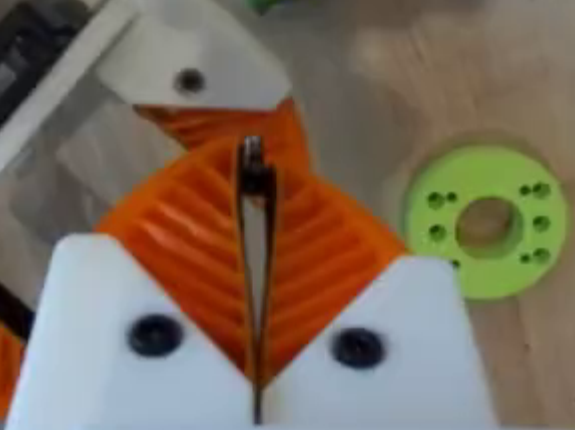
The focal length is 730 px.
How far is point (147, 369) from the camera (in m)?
0.139
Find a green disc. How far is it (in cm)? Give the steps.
Pixel: (475, 175)
Endpoints: (429, 165), (548, 269)
Apparent size = sqrt((548 - 429)**2 + (269 - 165)**2) = 158 px
Real size ~ 9.2 cm
Distance = focal length * real size / apparent size = 730 * 9.2 / 158 = 42.5 cm
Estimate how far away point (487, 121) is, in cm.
41.3
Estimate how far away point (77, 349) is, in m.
0.144
